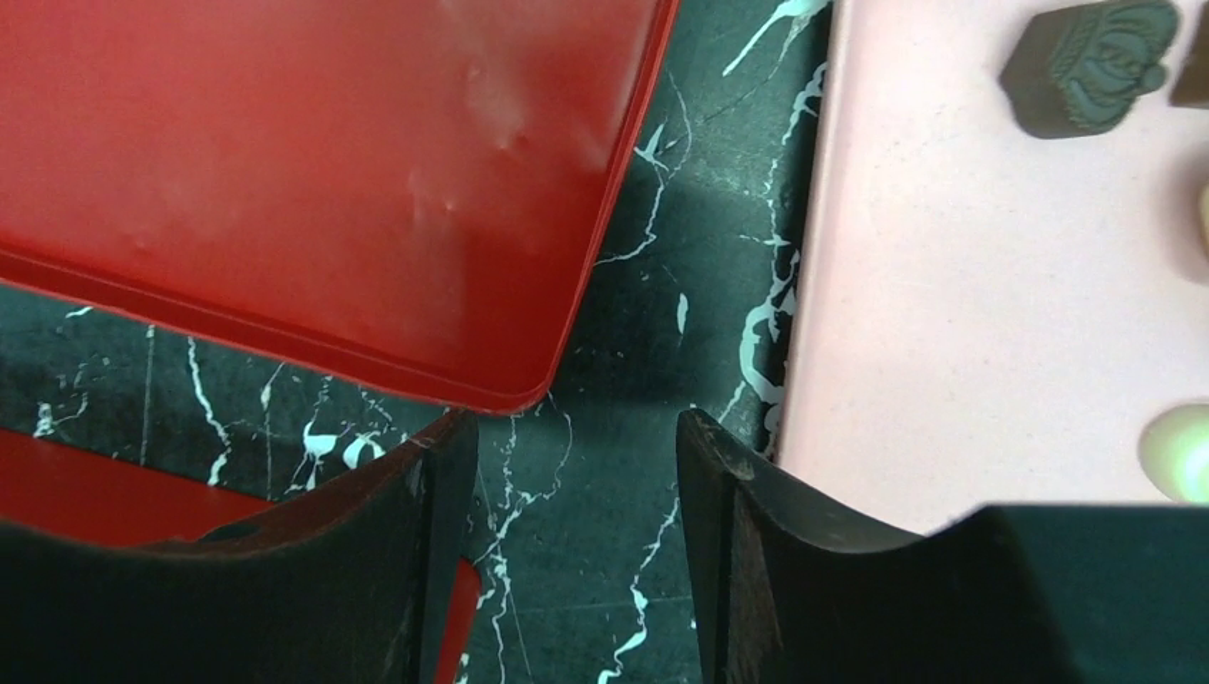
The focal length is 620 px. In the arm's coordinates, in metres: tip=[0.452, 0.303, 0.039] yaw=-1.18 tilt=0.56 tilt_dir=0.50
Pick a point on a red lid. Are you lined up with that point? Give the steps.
Red lid: pixel (312, 177)
Spot straight below the gripper: (579, 392)
Error right in the image ≈ -0.062 m
Error up in the image ≈ 0.056 m
Image right, in the arm's axes = (cos(yaw), sin(yaw)) = (cos(-1.18), sin(-1.18)) = (0.381, -0.925)
Image up, in the arm's axes = (-sin(yaw), cos(yaw)) = (0.925, 0.381)
Move = error right · image right + error up · image up = -0.062 · (0.381, -0.925) + 0.056 · (0.925, 0.381) = (0.028, 0.079) m
Goal = tip + move = (0.452, 0.303) + (0.028, 0.079) = (0.480, 0.382) m
Length of the move = √(0.028² + 0.079²) = 0.084 m
Lined up (within 0.02 m)? 0.084 ≥ 0.02, so no
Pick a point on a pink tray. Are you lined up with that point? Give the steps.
Pink tray: pixel (1001, 338)
Spot straight below the gripper: (579, 392)
Error right in the image ≈ 0.107 m
Error up in the image ≈ 0.016 m
Image right, in the arm's axes = (cos(yaw), sin(yaw)) = (cos(-1.18), sin(-1.18)) = (0.381, -0.925)
Image up, in the arm's axes = (-sin(yaw), cos(yaw)) = (0.925, 0.381)
Move = error right · image right + error up · image up = 0.107 · (0.381, -0.925) + 0.016 · (0.925, 0.381) = (0.056, -0.093) m
Goal = tip + move = (0.452, 0.303) + (0.056, -0.093) = (0.508, 0.210) m
Length of the move = √(0.056² + (-0.093)²) = 0.109 m
Lined up (within 0.02 m)? 0.109 ≥ 0.02, so no
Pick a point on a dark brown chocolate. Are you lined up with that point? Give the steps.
Dark brown chocolate: pixel (1085, 67)
Spot straight below the gripper: (579, 392)
Error right in the image ≈ 0.101 m
Error up in the image ≈ 0.077 m
Image right, in the arm's axes = (cos(yaw), sin(yaw)) = (cos(-1.18), sin(-1.18)) = (0.381, -0.925)
Image up, in the arm's axes = (-sin(yaw), cos(yaw)) = (0.925, 0.381)
Move = error right · image right + error up · image up = 0.101 · (0.381, -0.925) + 0.077 · (0.925, 0.381) = (0.110, -0.064) m
Goal = tip + move = (0.452, 0.303) + (0.110, -0.064) = (0.562, 0.239) m
Length of the move = √(0.110² + (-0.064)²) = 0.127 m
Lined up (within 0.02 m)? 0.127 ≥ 0.02, so no
